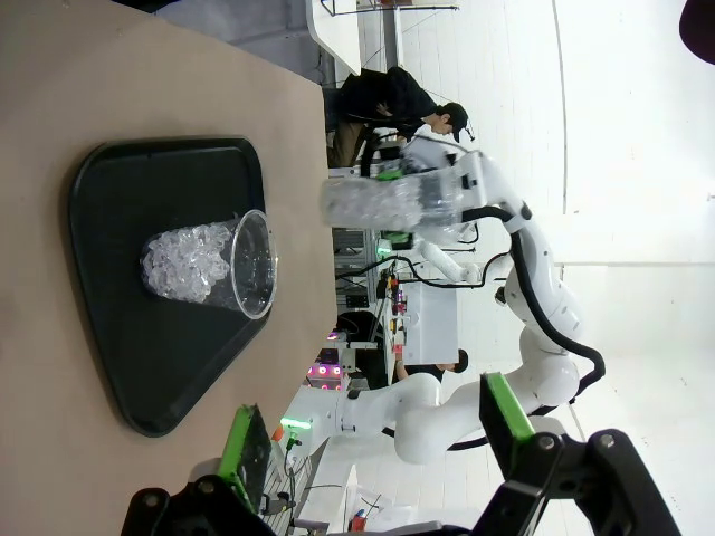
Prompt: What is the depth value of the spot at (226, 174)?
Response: Close to 0.47 m.

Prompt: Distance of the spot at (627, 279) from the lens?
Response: Somewhere near 3.81 m.

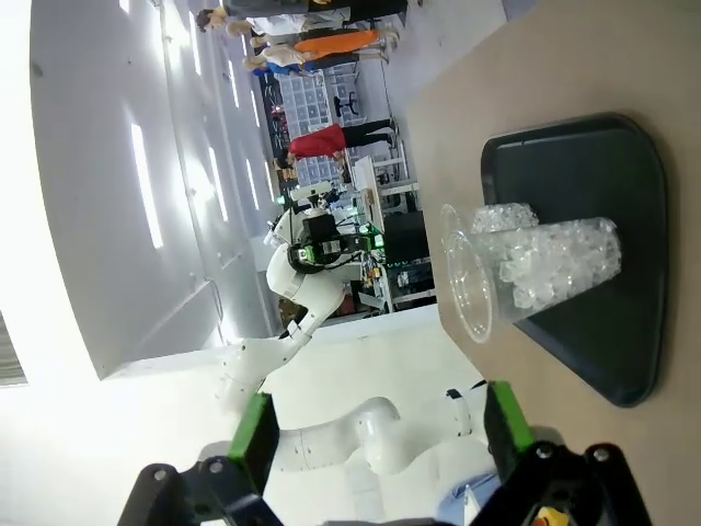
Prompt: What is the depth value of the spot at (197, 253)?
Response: Close to 3.63 m.

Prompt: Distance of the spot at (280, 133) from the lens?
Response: Somewhere near 5.60 m.

